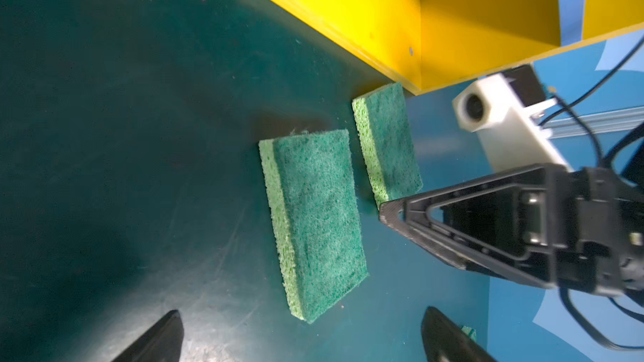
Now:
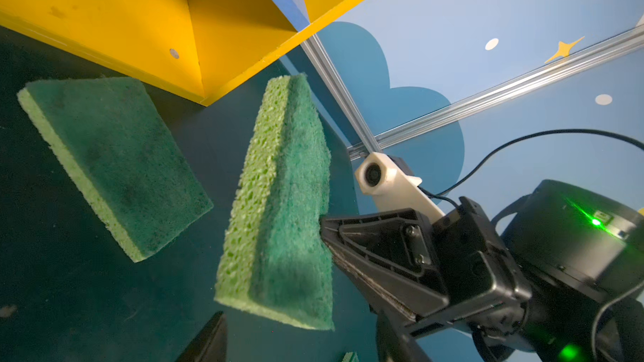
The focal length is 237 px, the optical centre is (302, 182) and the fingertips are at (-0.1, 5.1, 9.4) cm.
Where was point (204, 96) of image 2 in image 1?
[420, 88]
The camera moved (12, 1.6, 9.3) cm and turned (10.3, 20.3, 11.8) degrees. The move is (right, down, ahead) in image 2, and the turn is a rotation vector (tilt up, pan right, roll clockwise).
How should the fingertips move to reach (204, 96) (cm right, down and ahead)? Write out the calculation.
In image 1: (420, 88)
Lens distortion: small
Without the rotation = (420, 88) rotated by (-10.3, -20.3, -11.8) degrees = (310, 130)
Parallax in x = 310 - 204 = 106 px
Pixels from centre = 310 - 302 = 8 px
Depth = (focal length * move right - pixels from centre * move ahead) / parallax = (237 * 12 - 8 * 9.3) / 106 = (2844 - 74.4) / 106 = 2769.6 / 106 = 26.1 cm
Right of the camera ≈ -10.8 cm
Down from the camera ≈ -8.9 cm
Offset = (right, down, depth) - fingertips = (-10.8, -8.9, 26.1) - (-0.1, 5.1, 9.4) = (-10.7, -14.0, 16.7) cm
Between the fingers? no
